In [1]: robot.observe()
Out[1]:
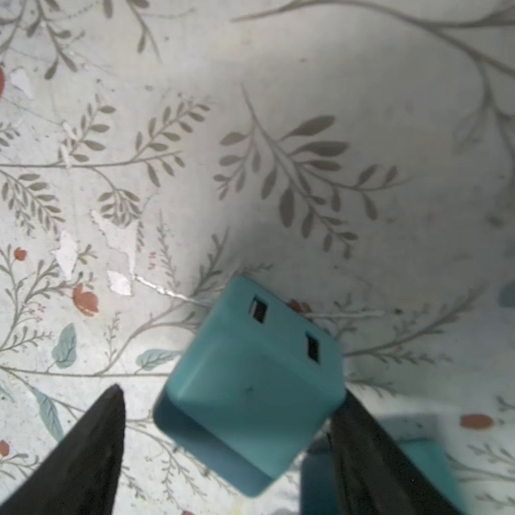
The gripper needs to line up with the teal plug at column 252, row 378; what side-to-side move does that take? 0.7cm to the right
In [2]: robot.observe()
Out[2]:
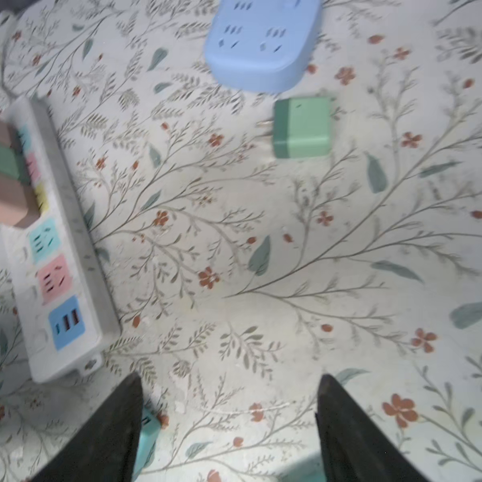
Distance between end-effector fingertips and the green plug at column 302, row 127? 18.6cm
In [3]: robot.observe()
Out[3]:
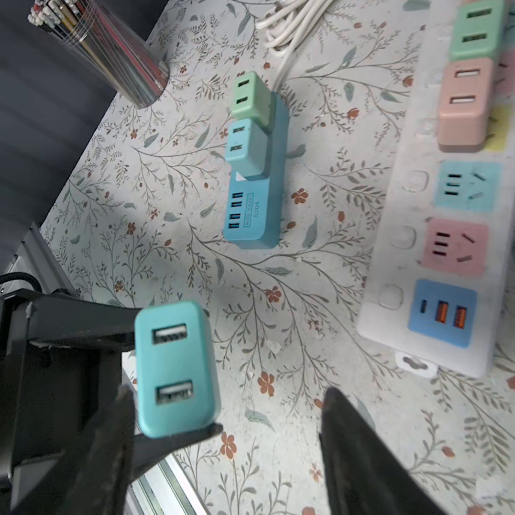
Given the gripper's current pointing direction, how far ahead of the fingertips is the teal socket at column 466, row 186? 14.7cm
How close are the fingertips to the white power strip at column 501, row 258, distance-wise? 20.5cm
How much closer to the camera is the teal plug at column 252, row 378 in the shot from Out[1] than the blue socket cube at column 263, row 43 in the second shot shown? 15.4cm
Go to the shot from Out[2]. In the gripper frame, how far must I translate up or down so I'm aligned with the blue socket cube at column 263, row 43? 12.1cm up
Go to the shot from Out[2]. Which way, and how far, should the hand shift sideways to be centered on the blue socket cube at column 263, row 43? 3.3cm to the right
